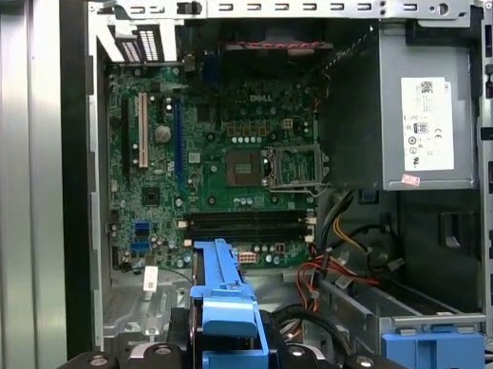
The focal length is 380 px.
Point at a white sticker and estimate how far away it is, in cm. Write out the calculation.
Pixel: (426, 95)
Edges: (425, 78), (429, 170)
Apparent size = √((429 − 425)² + (170 − 78)²) = 92 px
Real size ≈ 7.7 cm
Depth = focal length × real size / apparent size = 380 × 7.7 / 92 = 31.8 cm
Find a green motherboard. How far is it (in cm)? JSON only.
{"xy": [213, 160], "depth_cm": 44.6}
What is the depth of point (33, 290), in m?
0.458
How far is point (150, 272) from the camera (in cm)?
38.7
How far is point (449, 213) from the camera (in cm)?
31.2
